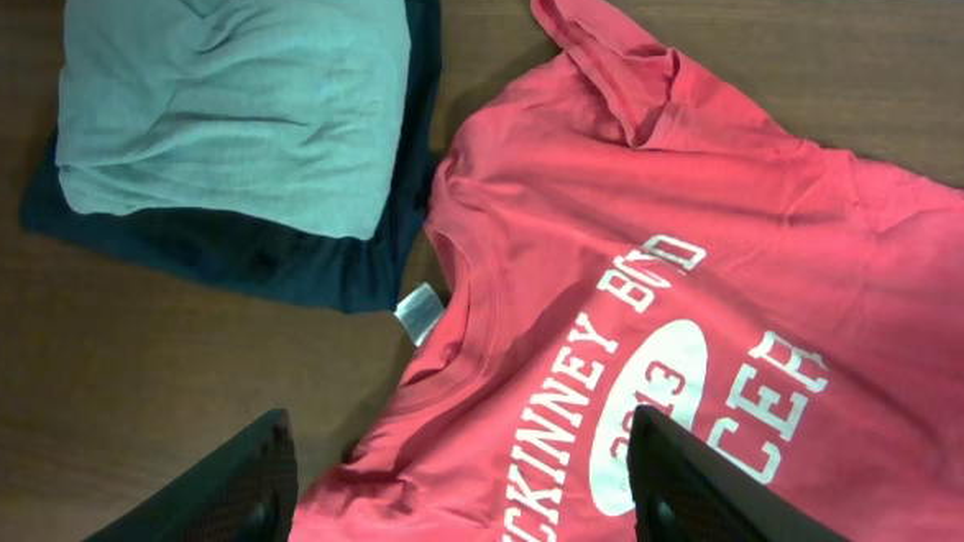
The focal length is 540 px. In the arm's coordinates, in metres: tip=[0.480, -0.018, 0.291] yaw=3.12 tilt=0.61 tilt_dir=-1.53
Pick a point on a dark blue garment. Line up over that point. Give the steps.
Dark blue garment: at (225, 248)
Where the gripper would land: (480, 358)
Error right in the image ≈ -0.172 m
Error up in the image ≈ 0.072 m
Image right, in the arm's axes = (cos(yaw), sin(yaw)) = (cos(3.12), sin(3.12)) = (-1.000, 0.022)
Image up, in the arm's axes = (-sin(yaw), cos(yaw)) = (-0.022, -1.000)
Move = error right × image right + error up × image up = -0.172 × (-1.000, 0.022) + 0.072 × (-0.022, -1.000) = (0.170, -0.076) m
Goal = tip + move = (0.480, -0.018) + (0.170, -0.076) = (0.650, -0.094) m
Length of the move = √(0.170² + (-0.076)²) = 0.186 m
Already lined up (within 0.02 m)? 0.186 ≥ 0.02, so no
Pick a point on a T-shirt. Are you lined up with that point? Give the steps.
T-shirt: at (711, 271)
Where the gripper would land: (480, 358)
Error right in the image ≈ 0.170 m
Error up in the image ≈ 0.064 m
Image right, in the arm's axes = (cos(yaw), sin(yaw)) = (cos(3.12), sin(3.12)) = (-1.000, 0.022)
Image up, in the arm's axes = (-sin(yaw), cos(yaw)) = (-0.022, -1.000)
Move = error right × image right + error up × image up = 0.170 × (-1.000, 0.022) + 0.064 × (-0.022, -1.000) = (-0.171, -0.060) m
Goal = tip + move = (0.480, -0.018) + (-0.171, -0.060) = (0.309, -0.078) m
Length of the move = √((-0.171)² + (-0.060)²) = 0.181 m
Lined up (within 0.02 m)? 0.181 ≥ 0.02, so no
